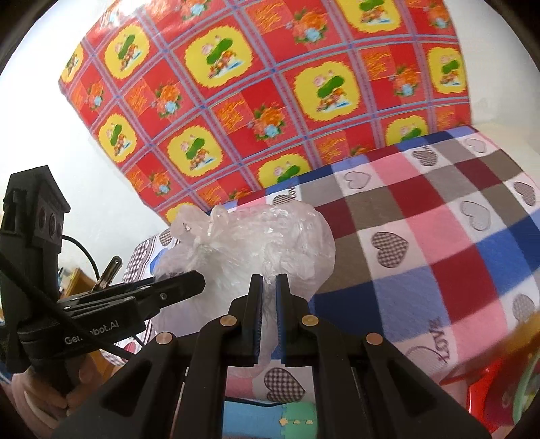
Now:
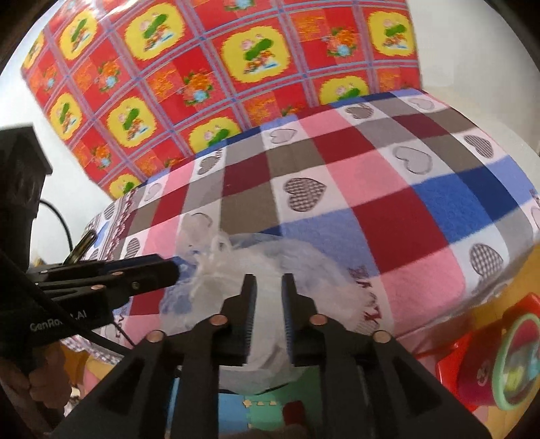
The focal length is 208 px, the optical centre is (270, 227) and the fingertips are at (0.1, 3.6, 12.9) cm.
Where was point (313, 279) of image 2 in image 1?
[402, 330]
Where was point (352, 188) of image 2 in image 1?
[430, 246]
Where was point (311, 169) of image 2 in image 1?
[393, 222]
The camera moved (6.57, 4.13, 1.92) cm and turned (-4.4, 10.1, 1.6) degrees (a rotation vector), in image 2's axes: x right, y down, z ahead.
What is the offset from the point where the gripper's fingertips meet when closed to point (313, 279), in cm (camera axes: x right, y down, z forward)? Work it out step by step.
In image 1: (402, 330)
Lens distortion: too large to triangulate
Estimated depth: about 15.3 cm
Right of the camera: about 3.2 cm
Down from the camera: about 4.0 cm
From the fingertips = (right, down, depth) - fingertips = (3.2, 4.0, 15.3) - (0.1, 3.6, 12.9) = (3.1, 0.4, 2.4) cm
Between the fingers? no
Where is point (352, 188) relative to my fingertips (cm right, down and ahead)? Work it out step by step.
In image 1: (430, 246)
Lens distortion: too large to triangulate
Estimated depth: about 20.0 cm
Right of the camera: about 8.4 cm
Down from the camera: about -4.0 cm
From the fingertips = (right, down, depth) - fingertips = (8.4, -4.0, 20.0) - (0.1, 3.6, 12.9) = (8.3, -7.6, 7.1) cm
Between the fingers? no
